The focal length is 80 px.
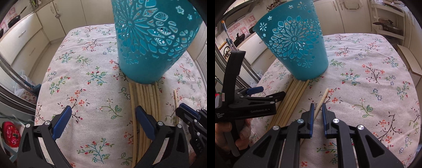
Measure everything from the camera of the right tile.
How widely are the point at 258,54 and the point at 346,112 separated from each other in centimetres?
130.0

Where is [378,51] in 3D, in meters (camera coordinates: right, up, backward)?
(0.170, 0.100, -0.162)

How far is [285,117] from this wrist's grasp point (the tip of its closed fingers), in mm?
70

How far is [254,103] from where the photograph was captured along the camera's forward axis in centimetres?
8.7

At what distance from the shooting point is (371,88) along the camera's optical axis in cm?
11.7

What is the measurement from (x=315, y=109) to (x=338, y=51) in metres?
0.173

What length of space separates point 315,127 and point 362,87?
10.2 centimetres

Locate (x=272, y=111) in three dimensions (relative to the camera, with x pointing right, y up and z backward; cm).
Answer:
(-6.8, -3.7, -9.9)

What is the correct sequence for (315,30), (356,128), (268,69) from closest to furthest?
1. (356,128)
2. (315,30)
3. (268,69)

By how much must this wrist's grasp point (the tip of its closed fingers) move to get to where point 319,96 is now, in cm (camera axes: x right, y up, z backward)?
(0.1, 1.8, -1.5)

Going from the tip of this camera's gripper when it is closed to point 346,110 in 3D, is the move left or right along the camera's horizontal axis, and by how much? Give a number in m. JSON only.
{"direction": "right", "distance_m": 0.042}

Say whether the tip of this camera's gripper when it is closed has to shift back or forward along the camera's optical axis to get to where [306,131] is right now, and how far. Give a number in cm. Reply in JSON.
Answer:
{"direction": "back", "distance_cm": 6.1}

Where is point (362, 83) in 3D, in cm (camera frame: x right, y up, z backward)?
(8.1, 0.7, -13.0)

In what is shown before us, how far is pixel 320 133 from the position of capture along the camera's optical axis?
10.3 centimetres

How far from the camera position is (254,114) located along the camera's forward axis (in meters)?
0.080

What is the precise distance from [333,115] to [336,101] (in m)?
0.042

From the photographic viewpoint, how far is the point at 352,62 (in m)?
0.168

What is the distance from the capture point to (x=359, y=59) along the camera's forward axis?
0.166 metres

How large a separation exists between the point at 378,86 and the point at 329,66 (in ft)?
0.396

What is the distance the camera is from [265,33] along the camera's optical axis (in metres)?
0.078

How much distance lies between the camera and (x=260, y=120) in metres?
0.150

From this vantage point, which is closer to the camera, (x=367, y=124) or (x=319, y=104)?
(x=367, y=124)

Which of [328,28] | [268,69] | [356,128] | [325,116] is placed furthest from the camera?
[328,28]

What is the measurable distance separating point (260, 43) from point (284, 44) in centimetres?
124.3

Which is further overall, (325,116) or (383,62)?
(383,62)

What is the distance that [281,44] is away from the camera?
99mm
